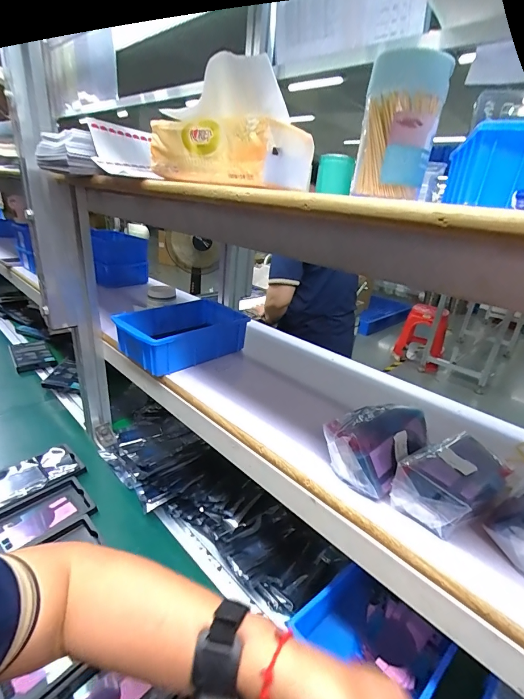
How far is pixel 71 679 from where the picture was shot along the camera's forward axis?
1.183ft

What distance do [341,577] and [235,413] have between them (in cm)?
24.3

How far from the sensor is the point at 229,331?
0.583 meters

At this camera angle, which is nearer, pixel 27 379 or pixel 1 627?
pixel 1 627

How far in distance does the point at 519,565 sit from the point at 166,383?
441mm

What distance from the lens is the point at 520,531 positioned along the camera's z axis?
0.274m

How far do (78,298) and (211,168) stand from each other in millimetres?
462

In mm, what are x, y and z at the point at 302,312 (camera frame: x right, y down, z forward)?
(139, -127, 1183)

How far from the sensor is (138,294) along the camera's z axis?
2.821 feet

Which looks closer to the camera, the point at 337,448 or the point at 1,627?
the point at 1,627

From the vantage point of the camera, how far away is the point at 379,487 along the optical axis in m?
0.332

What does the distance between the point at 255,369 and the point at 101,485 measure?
344 millimetres

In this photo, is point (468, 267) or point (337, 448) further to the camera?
point (337, 448)

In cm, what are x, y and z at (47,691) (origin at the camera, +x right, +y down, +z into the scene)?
(-21.6, 34.5, 34.9)

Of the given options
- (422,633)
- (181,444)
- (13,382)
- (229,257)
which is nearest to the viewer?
(422,633)

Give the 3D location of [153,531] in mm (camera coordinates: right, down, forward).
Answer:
(-167, 279, 532)

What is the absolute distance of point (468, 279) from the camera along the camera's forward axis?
20.0 centimetres

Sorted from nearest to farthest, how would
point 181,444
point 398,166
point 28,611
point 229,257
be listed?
1. point 398,166
2. point 28,611
3. point 181,444
4. point 229,257

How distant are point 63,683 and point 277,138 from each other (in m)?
0.563

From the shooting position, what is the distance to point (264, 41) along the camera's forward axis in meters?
0.643

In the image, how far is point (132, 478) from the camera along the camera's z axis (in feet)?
2.029

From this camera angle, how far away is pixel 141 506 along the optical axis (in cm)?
55.6

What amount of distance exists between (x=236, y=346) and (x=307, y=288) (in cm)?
60.3
